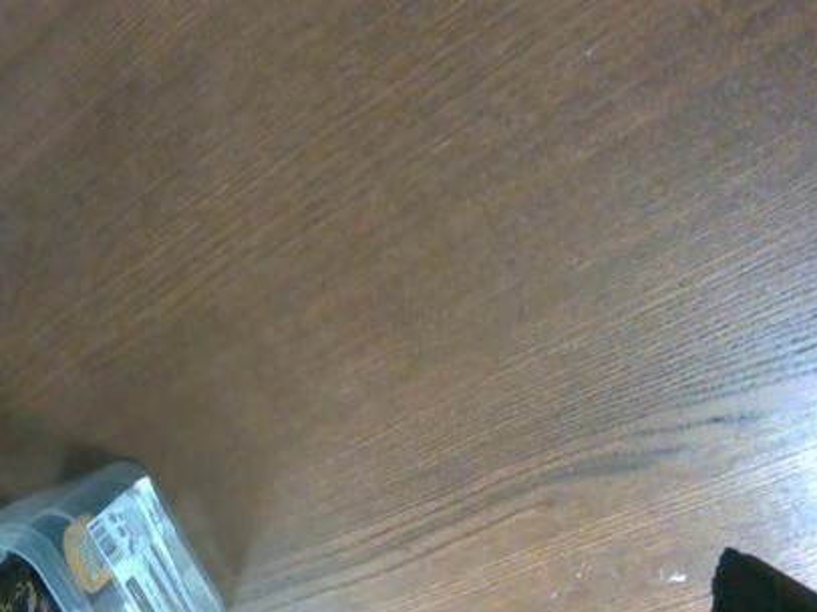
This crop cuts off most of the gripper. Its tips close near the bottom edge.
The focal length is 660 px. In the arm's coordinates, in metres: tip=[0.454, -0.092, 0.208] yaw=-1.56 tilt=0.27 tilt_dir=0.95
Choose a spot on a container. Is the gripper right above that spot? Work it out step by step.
Container: pixel (93, 532)
Where the gripper would land: (456, 315)
Offset right in the image ≈ -0.150 m
Offset up in the image ≈ -0.090 m
Image right, in the arm's axes = (cos(yaw), sin(yaw)) = (cos(-1.56), sin(-1.56)) = (0.011, -1.000)
Image up, in the arm's axes = (-sin(yaw), cos(yaw)) = (1.000, 0.011)
Move = offset right × image right + offset up × image up = -0.150 × (0.011, -1.000) + (-0.090) × (1.000, 0.011) = (-0.092, 0.149) m
Target = tip + move = (0.454, -0.092) + (-0.092, 0.149) = (0.362, 0.057) m
Length of the move = √((-0.092)² + 0.149²) = 0.175 m
Lined up (within 0.02 m)? 0.175 ≥ 0.02, so no
